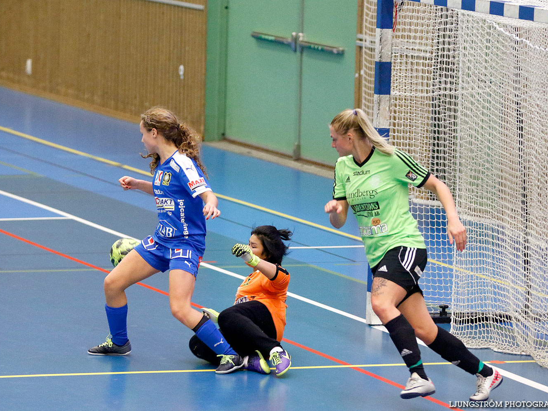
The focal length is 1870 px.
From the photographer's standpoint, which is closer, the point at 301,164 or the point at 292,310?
the point at 292,310

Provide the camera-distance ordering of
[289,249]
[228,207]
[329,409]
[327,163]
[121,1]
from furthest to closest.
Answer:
[121,1] > [327,163] > [228,207] > [289,249] > [329,409]

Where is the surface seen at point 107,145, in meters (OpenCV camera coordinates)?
(-3.04, -1.10, 34.26)

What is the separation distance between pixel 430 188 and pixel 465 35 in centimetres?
438

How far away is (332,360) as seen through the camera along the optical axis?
13784mm

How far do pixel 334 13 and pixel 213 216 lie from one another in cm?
1893

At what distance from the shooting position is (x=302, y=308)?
54.0 feet

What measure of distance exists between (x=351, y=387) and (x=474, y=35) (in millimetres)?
4351

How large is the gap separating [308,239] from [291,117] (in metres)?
10.9

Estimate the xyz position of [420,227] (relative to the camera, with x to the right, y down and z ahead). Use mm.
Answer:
(1679, 256, 21432)

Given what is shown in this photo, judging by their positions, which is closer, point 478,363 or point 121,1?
point 478,363

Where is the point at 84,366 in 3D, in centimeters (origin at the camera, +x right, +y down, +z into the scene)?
(-132, 112, 1304)

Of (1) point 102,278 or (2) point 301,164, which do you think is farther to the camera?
(2) point 301,164

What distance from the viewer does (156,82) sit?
38.7 m

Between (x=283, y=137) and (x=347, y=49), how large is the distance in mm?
3632

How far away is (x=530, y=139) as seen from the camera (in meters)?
14.8

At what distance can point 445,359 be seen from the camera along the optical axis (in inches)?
482

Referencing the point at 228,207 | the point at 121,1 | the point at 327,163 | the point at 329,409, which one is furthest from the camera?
the point at 121,1

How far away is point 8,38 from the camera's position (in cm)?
4927

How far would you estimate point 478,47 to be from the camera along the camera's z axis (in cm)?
1585

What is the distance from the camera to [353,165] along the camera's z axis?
12.1 m

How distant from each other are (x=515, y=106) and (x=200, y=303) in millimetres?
3344

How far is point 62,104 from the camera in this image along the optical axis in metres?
44.3
